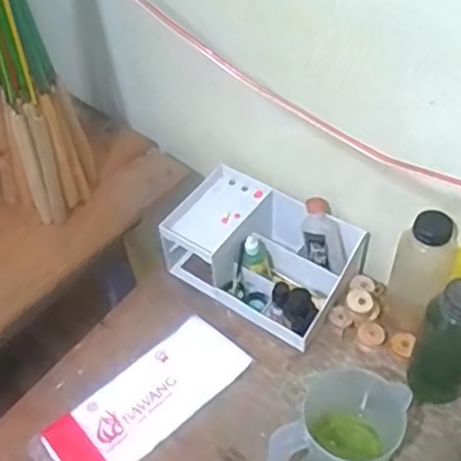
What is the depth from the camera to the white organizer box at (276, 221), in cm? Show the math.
Edges: (183, 200), (341, 295)
True size across the line of sight ≈ 25.1 cm
Size in the image = √((341 − 183)² + (295 − 200)²) = 184 px
Focal length ≈ 650 px
Distance from the camera = focal length × true size ÷ size in the image = 650 × 25.1 ÷ 184 = 88.7 cm
